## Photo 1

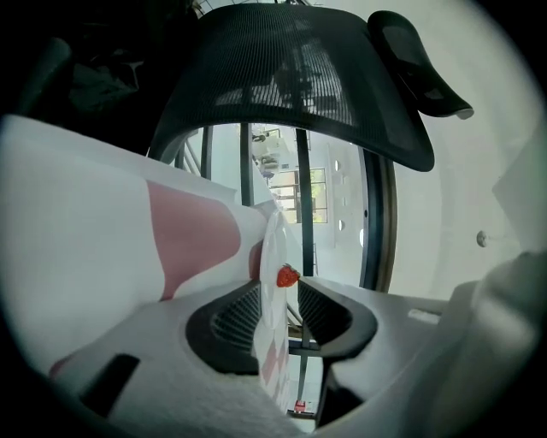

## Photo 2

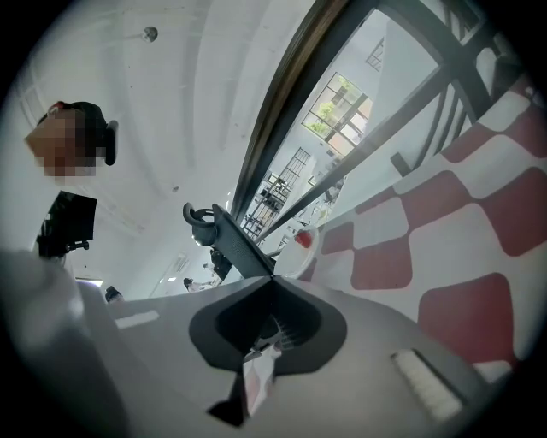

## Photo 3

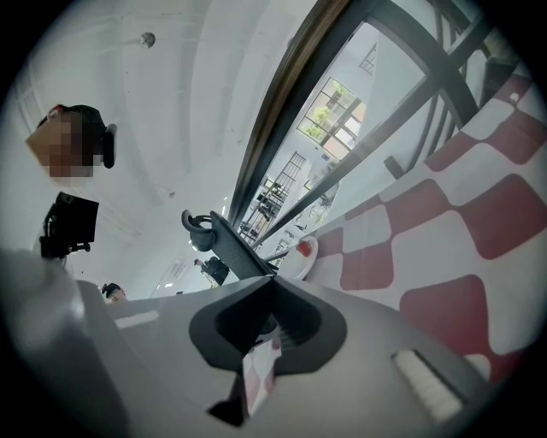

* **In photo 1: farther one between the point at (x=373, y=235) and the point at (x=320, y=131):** the point at (x=373, y=235)
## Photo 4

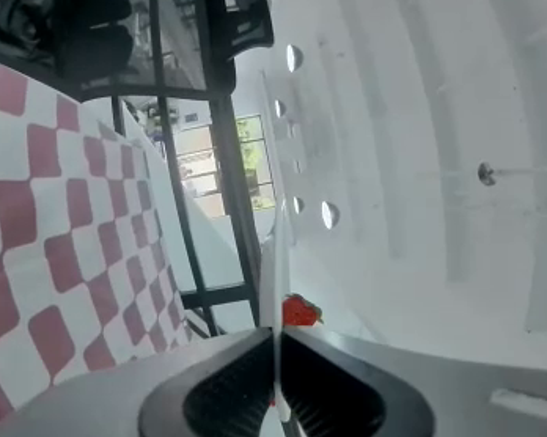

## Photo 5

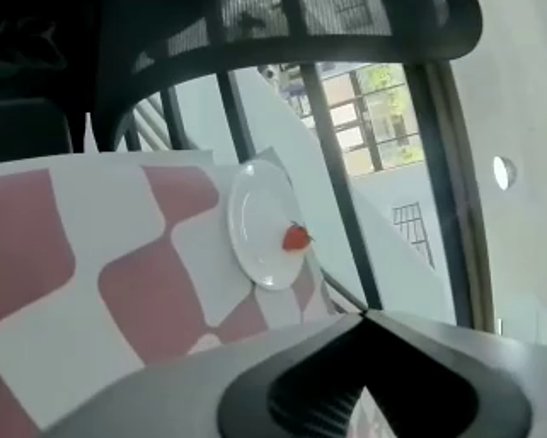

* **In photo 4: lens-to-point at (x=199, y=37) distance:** 23.1in
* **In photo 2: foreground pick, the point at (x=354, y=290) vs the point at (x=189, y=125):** the point at (x=354, y=290)
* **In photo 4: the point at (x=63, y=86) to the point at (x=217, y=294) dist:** 33.7in
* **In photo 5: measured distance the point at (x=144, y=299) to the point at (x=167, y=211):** 2.9in
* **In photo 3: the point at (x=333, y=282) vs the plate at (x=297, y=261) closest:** the point at (x=333, y=282)
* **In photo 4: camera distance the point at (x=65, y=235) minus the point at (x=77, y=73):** -6.7in
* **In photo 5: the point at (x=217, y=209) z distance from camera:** 10.9in
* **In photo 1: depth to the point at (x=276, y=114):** 5.5in
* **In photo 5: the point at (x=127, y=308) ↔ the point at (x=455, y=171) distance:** 18.3in
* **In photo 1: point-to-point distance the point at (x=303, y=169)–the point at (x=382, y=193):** 8.8in
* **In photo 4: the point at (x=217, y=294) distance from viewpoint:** 34.4in
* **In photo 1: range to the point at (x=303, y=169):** 13.8in
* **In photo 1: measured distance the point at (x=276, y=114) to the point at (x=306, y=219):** 10.8in
